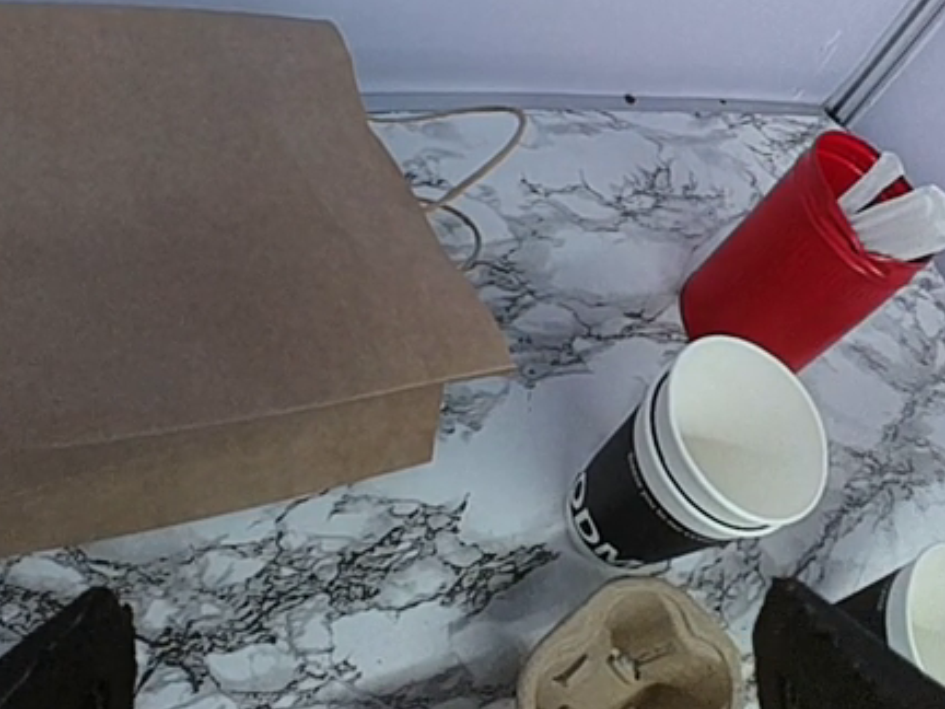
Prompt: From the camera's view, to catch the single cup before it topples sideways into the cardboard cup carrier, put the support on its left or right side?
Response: Left

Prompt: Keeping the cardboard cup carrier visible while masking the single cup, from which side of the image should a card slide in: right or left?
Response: Right

